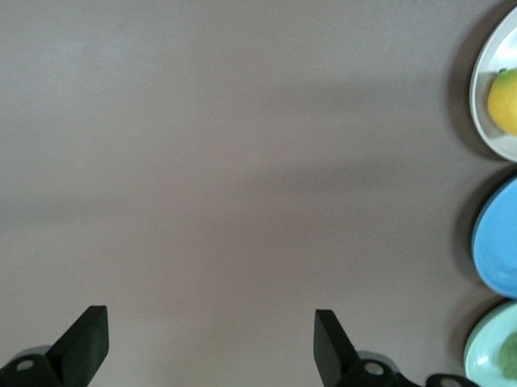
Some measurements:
How much should the hand move in the plane at right angles to the fingers to point right at the lemon @ <505, 89>?
right: 299 millimetres, then up: 154 millimetres
What is the forward (approach-axis) distance from the jaw tips to the lemon @ <505, 89>?
221 millimetres
